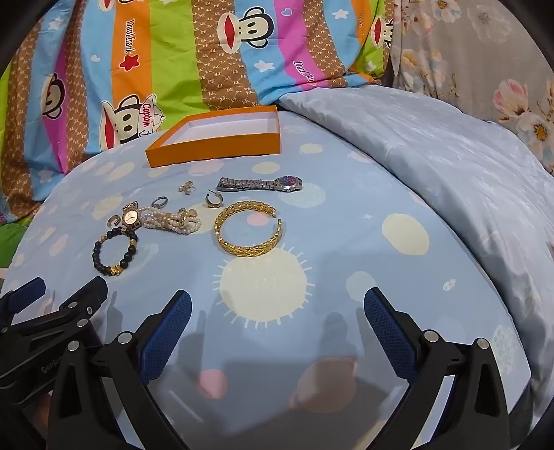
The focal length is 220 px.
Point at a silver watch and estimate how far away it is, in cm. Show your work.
Pixel: (287, 183)
Edges: (217, 184), (302, 184)
Size in pixels = 302 − 217 = 85 px
True size ≈ 9.1 cm
Depth = focal length × true size ÷ size in pixels = 220 × 9.1 ÷ 85 = 23.6 cm
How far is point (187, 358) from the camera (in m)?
0.108
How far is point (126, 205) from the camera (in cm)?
20.3
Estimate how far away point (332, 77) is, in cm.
57.8
